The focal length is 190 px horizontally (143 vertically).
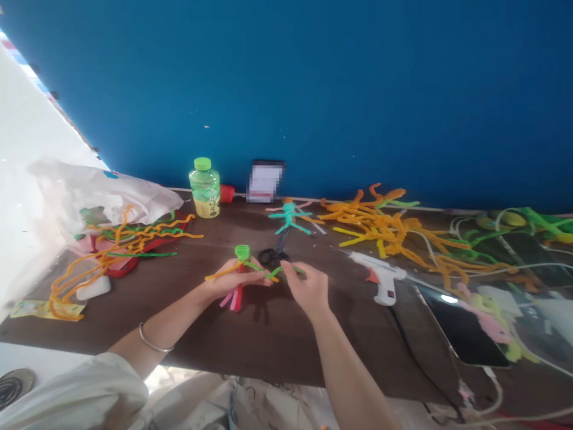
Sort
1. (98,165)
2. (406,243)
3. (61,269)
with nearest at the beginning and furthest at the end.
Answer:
1. (61,269)
2. (98,165)
3. (406,243)

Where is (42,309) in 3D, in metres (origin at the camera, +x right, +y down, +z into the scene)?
(-0.427, 0.228, 0.224)

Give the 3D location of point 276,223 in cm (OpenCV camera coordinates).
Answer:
(-3.0, 2.8, 51.5)

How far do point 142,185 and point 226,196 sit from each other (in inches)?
8.20

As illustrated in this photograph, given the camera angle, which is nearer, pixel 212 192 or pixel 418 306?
pixel 212 192

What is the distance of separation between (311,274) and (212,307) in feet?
0.668

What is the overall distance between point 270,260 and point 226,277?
0.450ft

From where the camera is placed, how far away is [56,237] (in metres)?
0.273

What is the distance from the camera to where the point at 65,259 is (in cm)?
28.5

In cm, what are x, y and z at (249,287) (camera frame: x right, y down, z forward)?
(-7.5, 19.4, 38.0)

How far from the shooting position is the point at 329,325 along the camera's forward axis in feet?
1.057

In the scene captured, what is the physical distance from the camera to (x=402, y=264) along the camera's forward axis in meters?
0.535

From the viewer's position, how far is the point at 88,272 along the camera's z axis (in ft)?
0.909

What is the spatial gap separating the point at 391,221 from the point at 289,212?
239 mm

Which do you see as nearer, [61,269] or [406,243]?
[61,269]

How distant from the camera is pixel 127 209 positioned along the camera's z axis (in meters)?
0.348

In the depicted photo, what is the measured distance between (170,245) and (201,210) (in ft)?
0.436

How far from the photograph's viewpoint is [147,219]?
0.382 metres

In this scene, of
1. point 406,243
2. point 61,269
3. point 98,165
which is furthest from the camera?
point 406,243

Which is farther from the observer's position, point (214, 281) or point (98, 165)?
point (98, 165)

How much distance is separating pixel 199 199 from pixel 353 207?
39.3 centimetres

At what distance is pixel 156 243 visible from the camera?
368 millimetres

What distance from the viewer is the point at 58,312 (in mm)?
228
